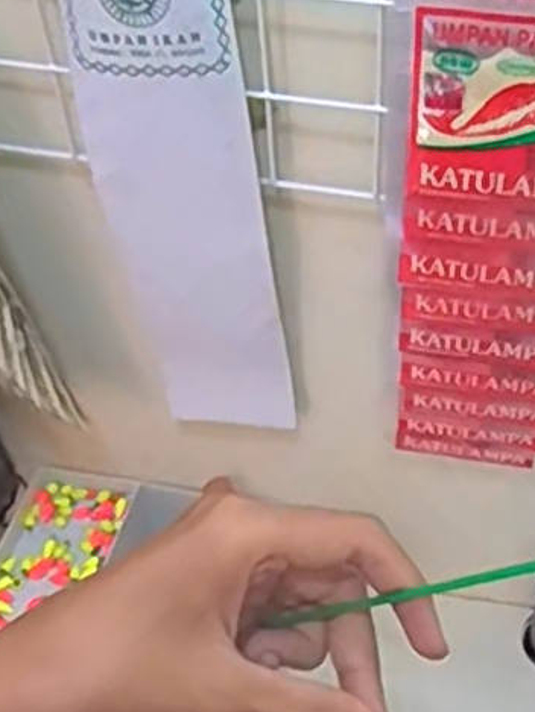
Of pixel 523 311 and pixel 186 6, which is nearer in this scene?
pixel 186 6

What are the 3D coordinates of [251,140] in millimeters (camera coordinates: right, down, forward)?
(-8, -115, 522)

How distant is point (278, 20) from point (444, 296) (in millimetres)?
173

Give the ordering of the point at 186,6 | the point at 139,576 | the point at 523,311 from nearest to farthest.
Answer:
the point at 139,576 < the point at 186,6 < the point at 523,311

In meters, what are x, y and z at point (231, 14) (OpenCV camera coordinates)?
(-0.017, -0.167, 0.479)

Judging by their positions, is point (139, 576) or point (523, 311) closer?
point (139, 576)

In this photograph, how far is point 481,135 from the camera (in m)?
0.46

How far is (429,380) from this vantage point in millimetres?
612

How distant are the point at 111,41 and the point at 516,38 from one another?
0.642 ft

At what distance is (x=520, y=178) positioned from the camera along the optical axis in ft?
1.54

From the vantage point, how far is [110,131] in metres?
0.54

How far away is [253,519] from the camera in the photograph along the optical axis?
0.31m

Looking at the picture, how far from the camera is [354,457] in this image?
0.73 m

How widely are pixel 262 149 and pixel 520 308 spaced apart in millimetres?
169

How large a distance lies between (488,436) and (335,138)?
0.24 meters

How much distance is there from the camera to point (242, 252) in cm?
57.6

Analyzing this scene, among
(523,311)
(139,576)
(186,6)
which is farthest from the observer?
(523,311)

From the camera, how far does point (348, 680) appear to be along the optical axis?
0.33 meters

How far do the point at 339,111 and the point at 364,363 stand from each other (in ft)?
0.69

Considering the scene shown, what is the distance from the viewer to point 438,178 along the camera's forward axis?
48.2cm

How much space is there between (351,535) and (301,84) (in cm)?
27.6

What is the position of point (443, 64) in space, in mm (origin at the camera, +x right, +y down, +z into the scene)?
(82, -136, 447)
